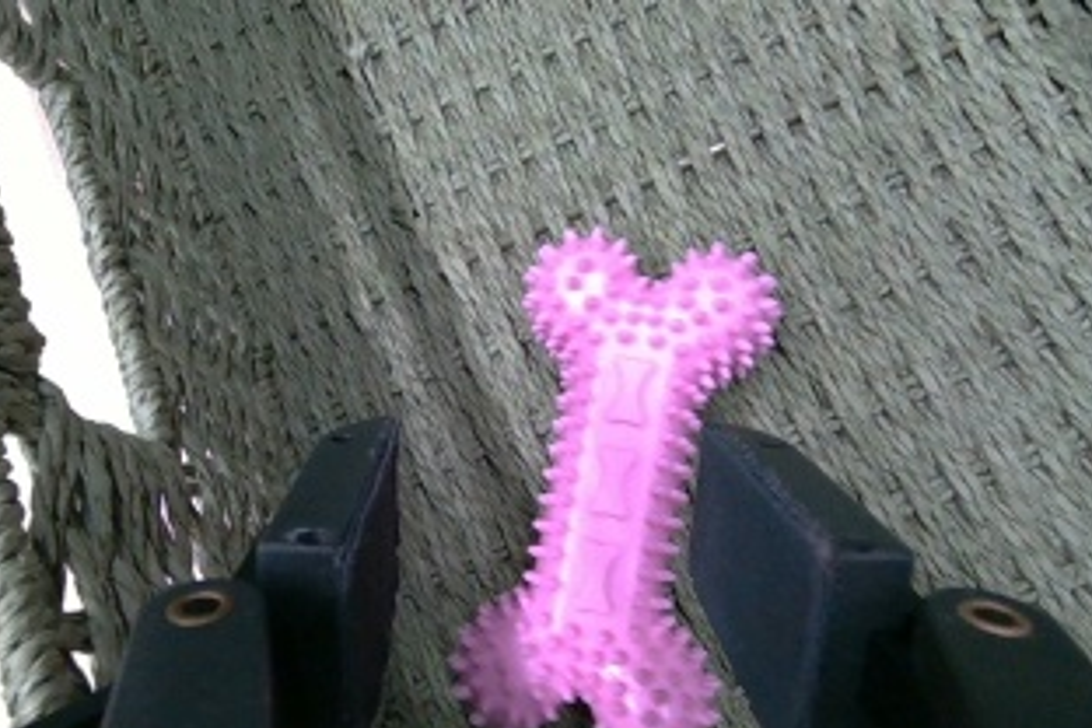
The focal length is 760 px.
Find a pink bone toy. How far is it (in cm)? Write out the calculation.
Pixel: (579, 638)
Endpoints: (582, 699), (647, 281)
Apparent span = √((647 − 582)² + (699 − 281)²) = 423 px
True span ≈ 9.2 cm
Distance from the camera = focal length × true span ÷ apparent span = 760 × 9.2 ÷ 423 = 16.5 cm
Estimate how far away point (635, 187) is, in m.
0.203
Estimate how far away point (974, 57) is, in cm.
19.4
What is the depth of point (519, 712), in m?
0.161
